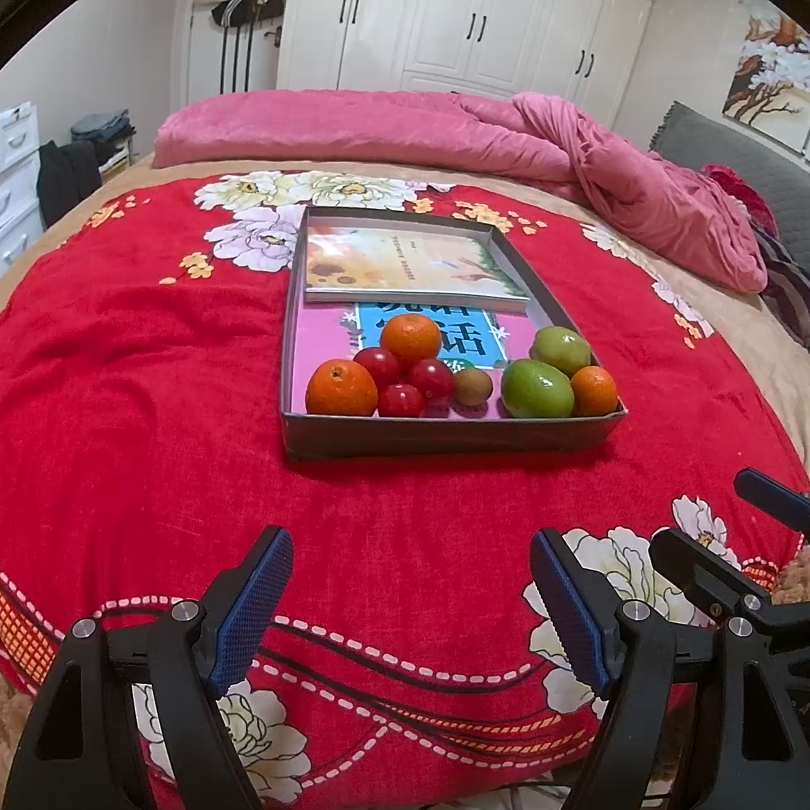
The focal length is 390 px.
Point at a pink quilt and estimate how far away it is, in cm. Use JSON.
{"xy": [539, 140], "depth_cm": 67.0}
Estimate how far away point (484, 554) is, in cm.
19.7
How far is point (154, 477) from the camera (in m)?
0.18
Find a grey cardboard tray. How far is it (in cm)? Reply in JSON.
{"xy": [309, 437], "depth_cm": 19.9}
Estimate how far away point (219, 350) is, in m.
0.25
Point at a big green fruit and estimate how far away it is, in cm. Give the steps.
Location: (536, 389)
Opposite edges: (500, 389), (571, 387)
Size in the image = sqrt((571 - 500)^2 + (389 - 387)^2) = 71 px
Real size ≈ 4.5 cm
Distance from the camera = focal length * real size / size in the image = 390 * 4.5 / 71 = 24.7 cm
